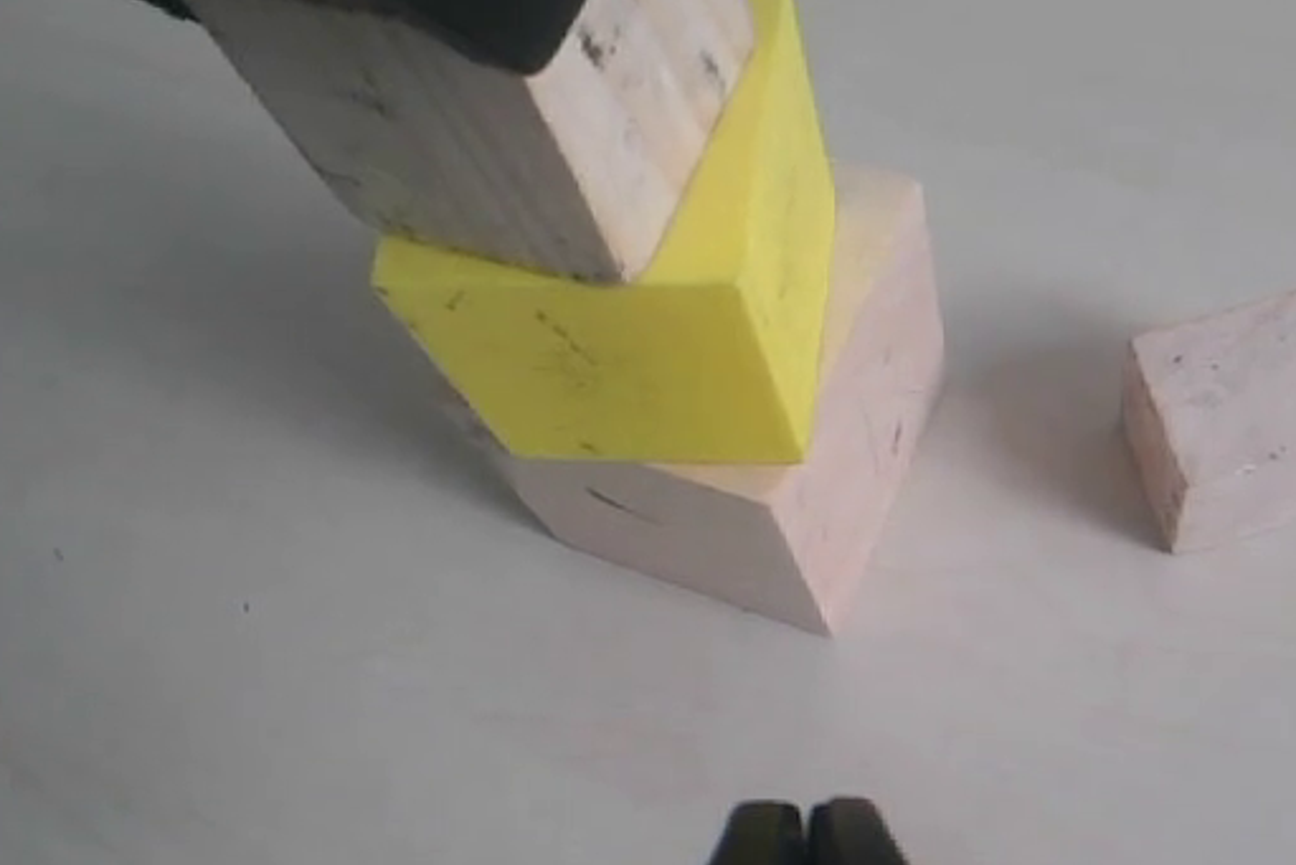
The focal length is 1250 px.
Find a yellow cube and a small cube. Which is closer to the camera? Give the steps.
Yellow cube: at (688, 361), depth ~ 20.6 cm
Small cube: at (1246, 412), depth ~ 26.5 cm
Compare the depths: 20.6 < 26.5
Closer to the camera: yellow cube
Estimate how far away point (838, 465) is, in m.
0.267
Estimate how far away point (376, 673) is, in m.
0.328
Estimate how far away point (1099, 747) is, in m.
0.283
